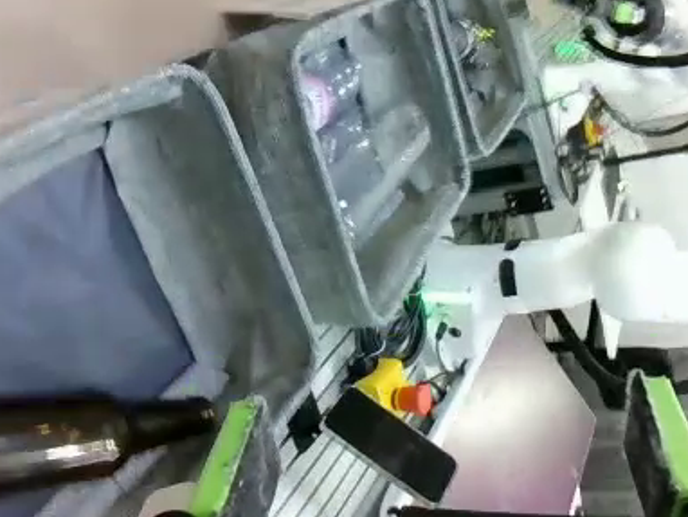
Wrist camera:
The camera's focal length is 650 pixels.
1. Where in the image do you see any Bottle bin, and how far from the camera (in inches)?
x=157, y=179, 16.3 inches
2. Depth comparison between the surface at x=397, y=386 and the surface at x=51, y=35: which is farther?
The surface at x=397, y=386.
